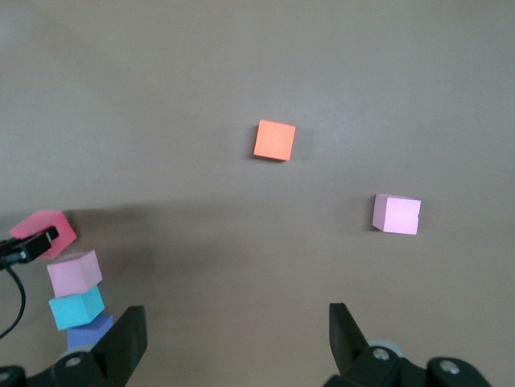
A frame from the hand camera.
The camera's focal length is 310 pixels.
Operator: the orange block near (274, 143) broader than 50 mm
Robot: yes
Operator: Quick check: width of the pink block near (396, 213)?
Robot: about 73 mm
